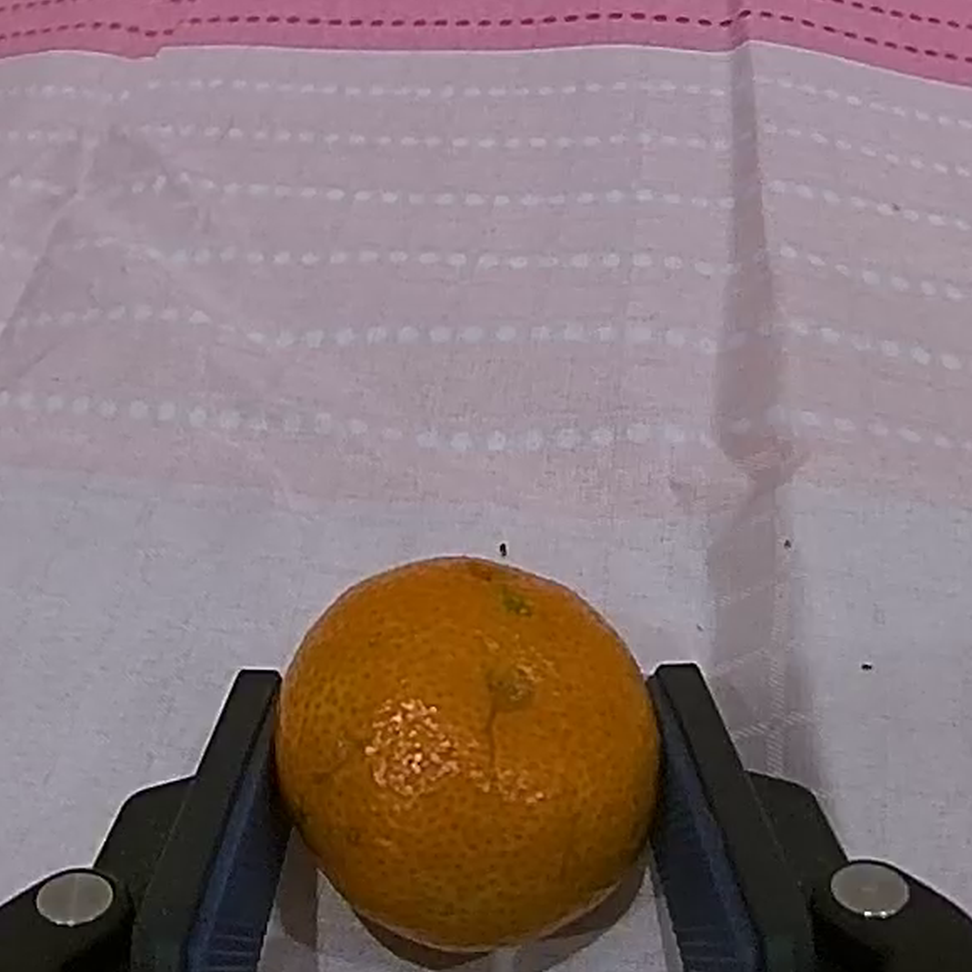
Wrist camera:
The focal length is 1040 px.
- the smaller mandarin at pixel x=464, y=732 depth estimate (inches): 4
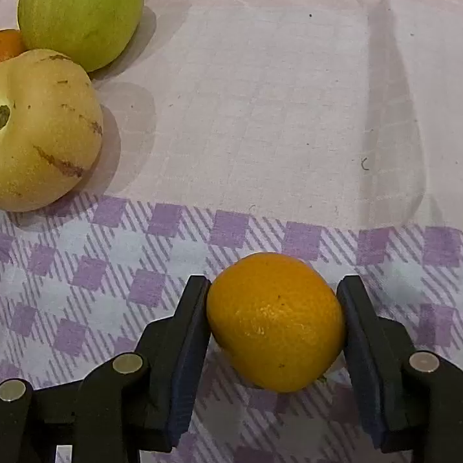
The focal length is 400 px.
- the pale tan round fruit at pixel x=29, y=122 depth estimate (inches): 5
